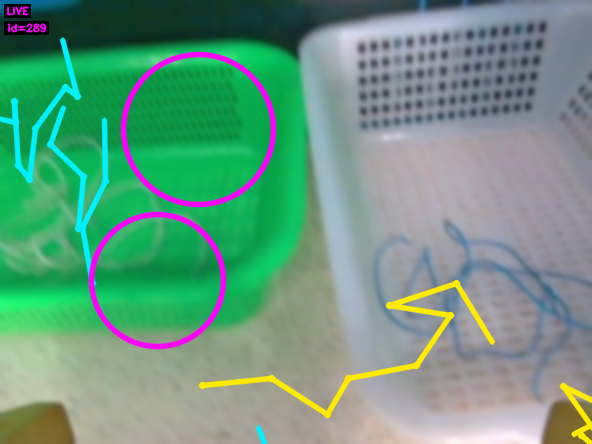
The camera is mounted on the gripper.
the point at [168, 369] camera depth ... 32.3 cm
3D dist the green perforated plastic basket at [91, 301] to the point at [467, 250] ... 26.6 cm
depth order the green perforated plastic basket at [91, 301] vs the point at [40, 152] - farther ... The point at [40, 152]
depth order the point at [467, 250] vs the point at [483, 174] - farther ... The point at [483, 174]
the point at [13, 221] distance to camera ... 43.0 cm
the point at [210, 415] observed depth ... 29.8 cm
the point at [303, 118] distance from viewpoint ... 34.0 cm
